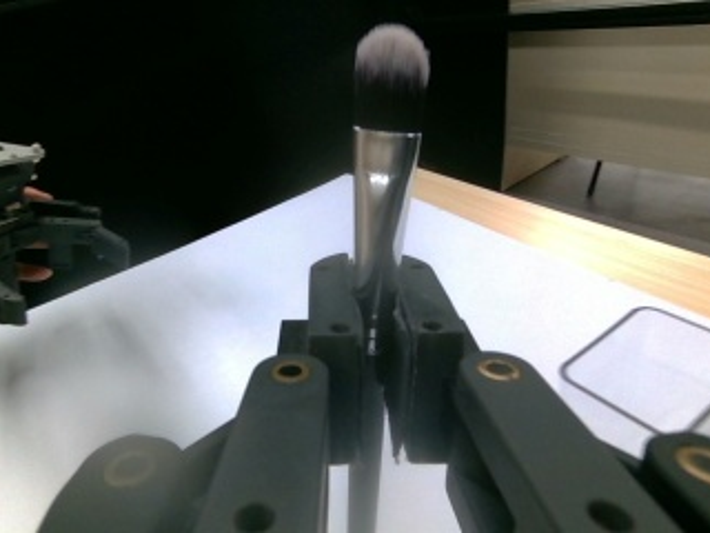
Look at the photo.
Input: Need depth of point column 524, row 243 from the camera. In metres, please.
Output: 0.50 m.
Input: Need depth of point column 569, row 203 from the camera. In metres, please.
Output: 1.85 m.
Input: Need depth of point column 620, row 187 from the camera. In metres, please.
Output: 1.87 m.
Input: Need depth of point column 631, row 147 from the camera. In metres, please.
Output: 1.49 m.
Input: Need depth of point column 562, row 200 from the camera. In metres, please.
Output: 1.87 m.
Input: Need depth of point column 467, row 294 from the camera. In metres, please.
Output: 0.41 m.
Input: Find the distance between point column 123, row 411 and point column 467, row 294. In metres, please.
Output: 0.29 m.
